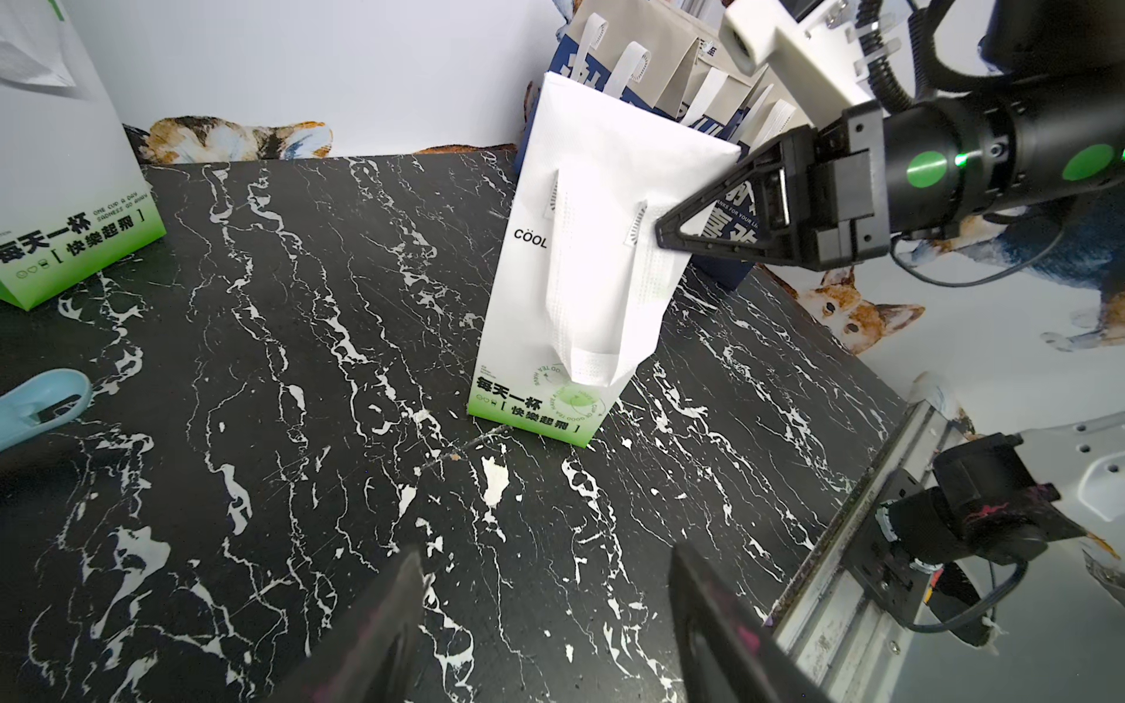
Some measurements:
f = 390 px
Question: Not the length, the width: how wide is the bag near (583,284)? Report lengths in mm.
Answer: 118 mm

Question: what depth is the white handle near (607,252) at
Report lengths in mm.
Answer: 255 mm

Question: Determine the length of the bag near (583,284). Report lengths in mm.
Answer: 258 mm

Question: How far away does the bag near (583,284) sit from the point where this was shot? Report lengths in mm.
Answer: 265 mm

